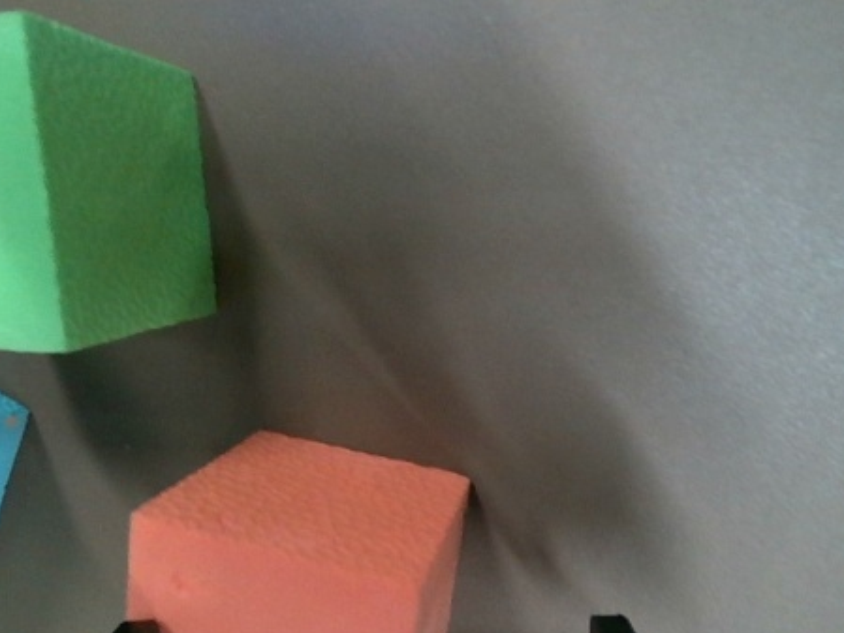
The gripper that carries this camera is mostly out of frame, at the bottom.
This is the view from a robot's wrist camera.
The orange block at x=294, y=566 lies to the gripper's left.
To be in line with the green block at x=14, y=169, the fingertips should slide 0.06 meters left.
